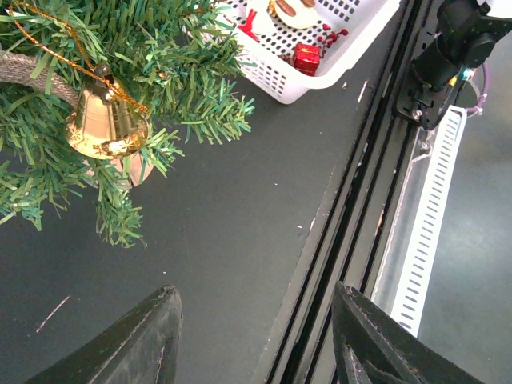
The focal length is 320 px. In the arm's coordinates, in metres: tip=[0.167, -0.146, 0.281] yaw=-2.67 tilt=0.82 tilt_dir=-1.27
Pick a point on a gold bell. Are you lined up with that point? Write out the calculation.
Gold bell: pixel (106, 128)
Spot straight below the gripper: (215, 309)
Error right in the picture ≈ -0.062 m
Error up in the picture ≈ 0.071 m
Picture right, in the arm's axes = (cos(yaw), sin(yaw)) = (cos(-2.67), sin(-2.67)) = (-0.891, -0.454)
Picture up, in the arm's axes = (-sin(yaw), cos(yaw)) = (0.454, -0.891)
Move = error right × picture right + error up × picture up = -0.062 × (-0.891, -0.454) + 0.071 × (0.454, -0.891) = (0.087, -0.035) m
Goal = tip + move = (0.167, -0.146) + (0.087, -0.035) = (0.254, -0.181) m
Length of the move = √(0.087² + (-0.035)²) = 0.094 m
Lined up (within 0.02 m)? 0.094 ≥ 0.02, so no
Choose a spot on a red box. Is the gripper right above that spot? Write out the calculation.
Red box: pixel (306, 55)
Spot straight below the gripper: (215, 309)
Error right in the picture ≈ 0.104 m
Error up in the picture ≈ 0.330 m
Picture right, in the arm's axes = (cos(yaw), sin(yaw)) = (cos(-2.67), sin(-2.67)) = (-0.891, -0.454)
Picture up, in the arm's axes = (-sin(yaw), cos(yaw)) = (0.454, -0.891)
Move = error right × picture right + error up × picture up = 0.104 × (-0.891, -0.454) + 0.330 × (0.454, -0.891) = (0.057, -0.341) m
Goal = tip + move = (0.167, -0.146) + (0.057, -0.341) = (0.224, -0.487) m
Length of the move = √(0.057² + (-0.341)²) = 0.346 m
Lined up (within 0.02 m)? 0.346 ≥ 0.02, so no
